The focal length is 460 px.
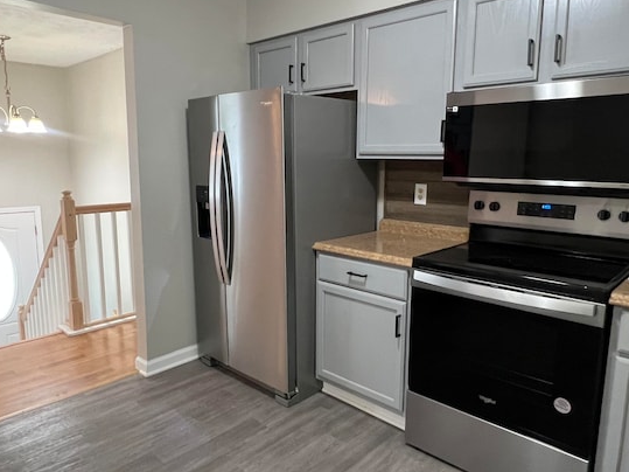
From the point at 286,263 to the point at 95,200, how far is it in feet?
12.2

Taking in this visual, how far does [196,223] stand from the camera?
9.53 ft

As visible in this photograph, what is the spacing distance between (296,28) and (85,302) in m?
3.09

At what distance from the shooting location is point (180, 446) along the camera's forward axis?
2.17 metres

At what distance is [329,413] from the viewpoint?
247 centimetres

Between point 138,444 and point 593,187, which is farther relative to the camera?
point 138,444

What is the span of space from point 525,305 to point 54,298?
12.6 feet

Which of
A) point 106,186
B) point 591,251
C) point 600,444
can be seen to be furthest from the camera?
point 106,186

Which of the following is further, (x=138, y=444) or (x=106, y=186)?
(x=106, y=186)

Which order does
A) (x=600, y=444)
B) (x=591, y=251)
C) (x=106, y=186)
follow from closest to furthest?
(x=600, y=444), (x=591, y=251), (x=106, y=186)

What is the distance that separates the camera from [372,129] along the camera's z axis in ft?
8.16

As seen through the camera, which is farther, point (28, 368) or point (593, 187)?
point (28, 368)

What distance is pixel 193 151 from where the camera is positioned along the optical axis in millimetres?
2819

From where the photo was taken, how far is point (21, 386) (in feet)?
8.95

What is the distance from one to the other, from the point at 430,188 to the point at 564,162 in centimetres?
85

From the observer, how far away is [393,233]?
2.75 meters

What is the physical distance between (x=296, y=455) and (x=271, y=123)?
1575mm

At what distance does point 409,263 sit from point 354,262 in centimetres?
34

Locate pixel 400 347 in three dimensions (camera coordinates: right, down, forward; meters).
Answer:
(0.41, 0.52, 2.19)

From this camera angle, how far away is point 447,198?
8.39 feet

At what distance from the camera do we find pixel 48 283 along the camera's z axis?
160 inches

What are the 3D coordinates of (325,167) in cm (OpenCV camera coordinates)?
(6, -37, 247)

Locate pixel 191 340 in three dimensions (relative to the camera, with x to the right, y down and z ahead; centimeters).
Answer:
(-82, 70, 308)
